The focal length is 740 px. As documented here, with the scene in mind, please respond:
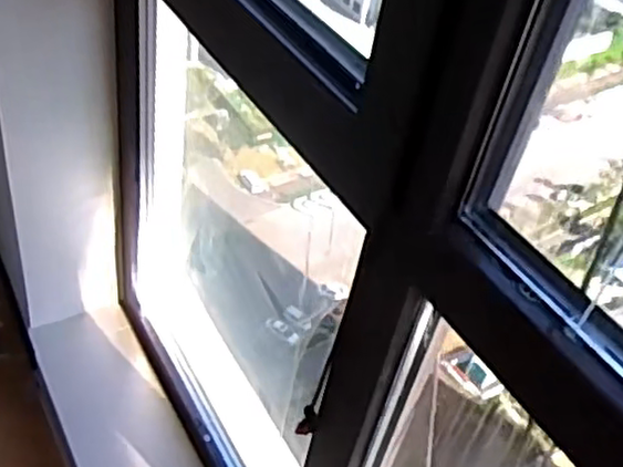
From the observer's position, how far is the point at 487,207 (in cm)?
62.0

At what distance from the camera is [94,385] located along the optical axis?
1.442 m

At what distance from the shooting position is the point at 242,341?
1.534m

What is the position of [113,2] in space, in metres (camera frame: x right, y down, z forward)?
(-0.310, -0.358, 1.136)

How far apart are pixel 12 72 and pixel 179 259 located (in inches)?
19.94

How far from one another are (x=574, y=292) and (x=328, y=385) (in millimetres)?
366

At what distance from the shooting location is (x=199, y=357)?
1.455 meters

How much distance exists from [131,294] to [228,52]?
78.2 cm

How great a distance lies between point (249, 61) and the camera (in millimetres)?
814

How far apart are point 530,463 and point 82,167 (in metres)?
0.956

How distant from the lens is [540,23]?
52.8cm

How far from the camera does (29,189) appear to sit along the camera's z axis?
1293mm

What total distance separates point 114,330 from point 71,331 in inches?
3.49

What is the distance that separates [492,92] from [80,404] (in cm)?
112.0

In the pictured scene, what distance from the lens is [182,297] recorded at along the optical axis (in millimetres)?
1496

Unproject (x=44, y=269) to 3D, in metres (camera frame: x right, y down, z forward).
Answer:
(-0.527, 0.071, 1.418)

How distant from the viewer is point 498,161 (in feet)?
1.969

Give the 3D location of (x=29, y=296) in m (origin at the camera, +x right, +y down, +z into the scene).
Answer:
(-0.562, 0.125, 1.426)
